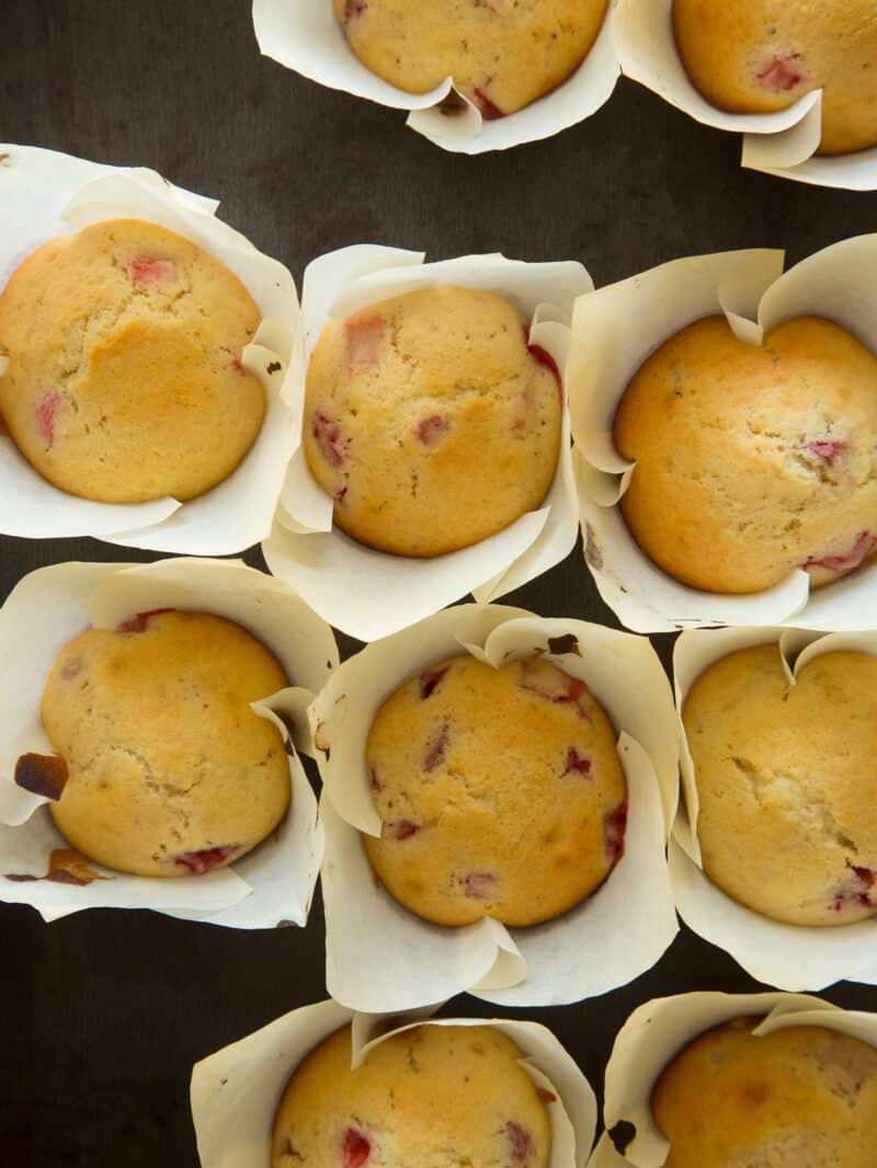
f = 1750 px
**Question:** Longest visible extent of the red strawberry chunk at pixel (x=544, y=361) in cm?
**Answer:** It's about 2.3 centimeters long.

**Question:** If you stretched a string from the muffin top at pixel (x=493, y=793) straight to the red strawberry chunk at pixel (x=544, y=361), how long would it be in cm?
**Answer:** My estimate is 11.6 centimeters.

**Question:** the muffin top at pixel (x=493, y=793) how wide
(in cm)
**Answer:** Probably around 6.8 centimeters.

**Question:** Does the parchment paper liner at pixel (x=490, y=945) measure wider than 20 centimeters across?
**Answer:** no

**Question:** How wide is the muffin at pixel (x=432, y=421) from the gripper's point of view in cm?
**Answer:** 6.9 centimeters

